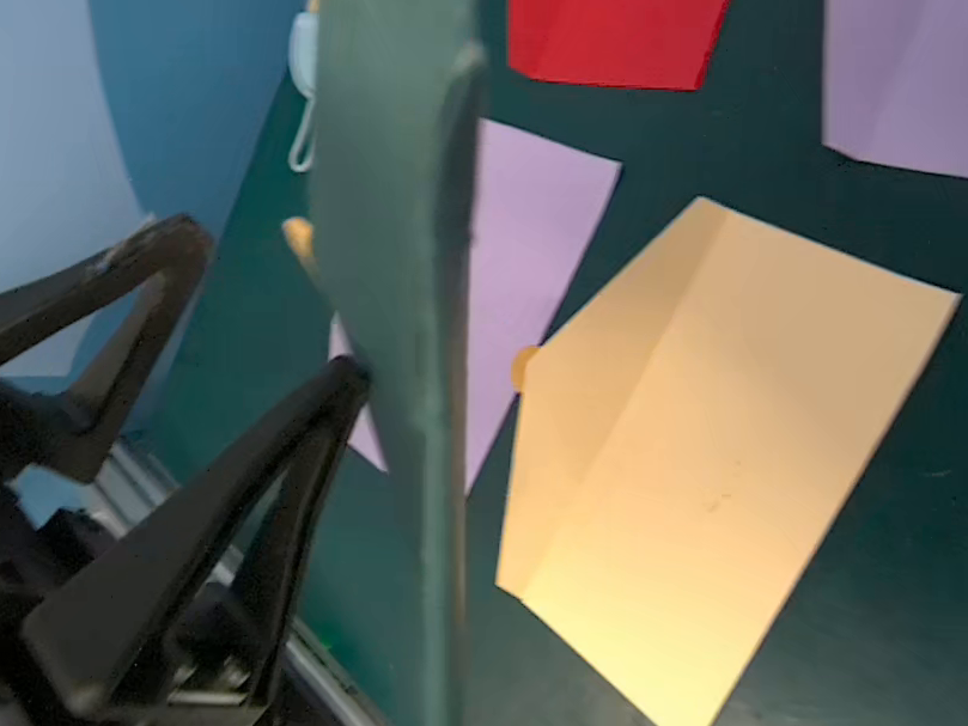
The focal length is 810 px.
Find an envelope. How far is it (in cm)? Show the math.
Location: (719, 391)
Edge pixels: (563, 639), (801, 238)
Size in the image = √((801 - 563)² + (639 - 238)²) = 466 px
Real size ≈ 21.8 cm
Distance = focal length × real size / size in the image = 810 × 21.8 / 466 = 37.9 cm
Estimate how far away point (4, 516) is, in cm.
17.0
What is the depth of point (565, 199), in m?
0.473
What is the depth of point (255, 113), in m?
0.718
